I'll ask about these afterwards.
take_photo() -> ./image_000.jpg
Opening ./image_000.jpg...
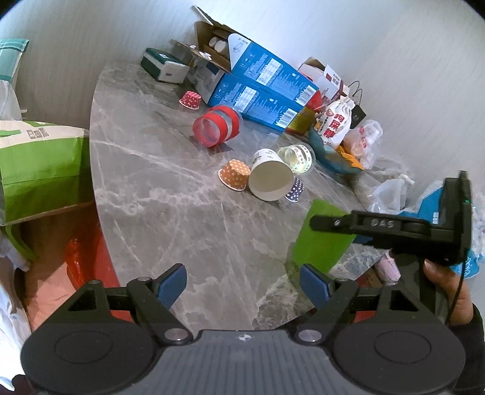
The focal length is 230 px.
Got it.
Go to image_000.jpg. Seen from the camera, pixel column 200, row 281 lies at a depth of 20.9cm.
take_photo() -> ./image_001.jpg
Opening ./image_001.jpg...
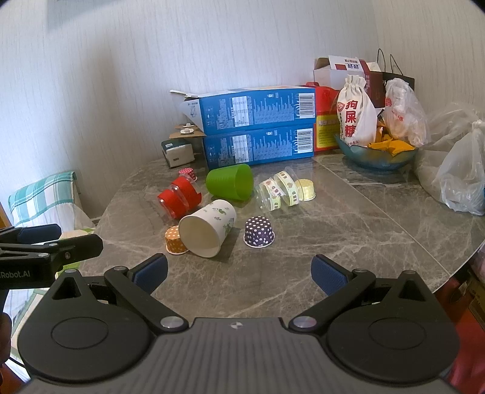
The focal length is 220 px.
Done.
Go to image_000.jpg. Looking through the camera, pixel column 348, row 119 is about 63.6cm away.
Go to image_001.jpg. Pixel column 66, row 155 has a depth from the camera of 71.0cm.
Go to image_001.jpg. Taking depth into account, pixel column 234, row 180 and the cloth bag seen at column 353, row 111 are 34.0cm apart.
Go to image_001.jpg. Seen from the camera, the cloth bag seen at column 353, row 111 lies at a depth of 46.7cm.
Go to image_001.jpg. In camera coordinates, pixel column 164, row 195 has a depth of 40.6cm.
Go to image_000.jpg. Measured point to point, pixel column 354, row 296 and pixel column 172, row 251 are 17.5cm apart.
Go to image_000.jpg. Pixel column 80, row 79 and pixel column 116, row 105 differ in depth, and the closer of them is pixel column 116, row 105.
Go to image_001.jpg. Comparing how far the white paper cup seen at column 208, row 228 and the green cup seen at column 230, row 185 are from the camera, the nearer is the white paper cup.
